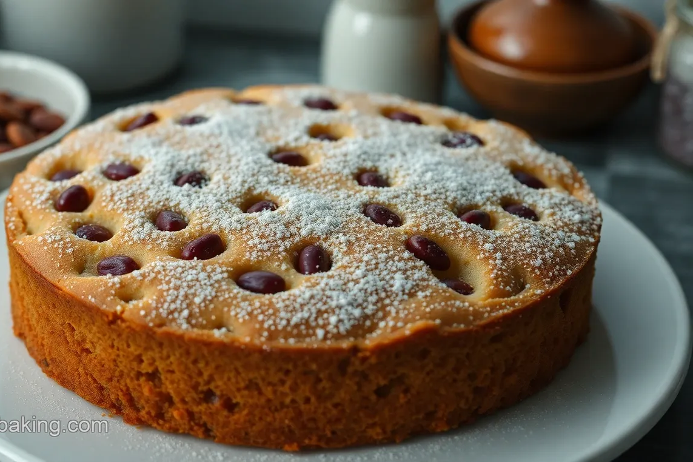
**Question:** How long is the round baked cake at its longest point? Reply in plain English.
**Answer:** It's 0.225 metres long.

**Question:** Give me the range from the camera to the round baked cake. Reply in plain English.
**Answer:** That's 0.518 metres.

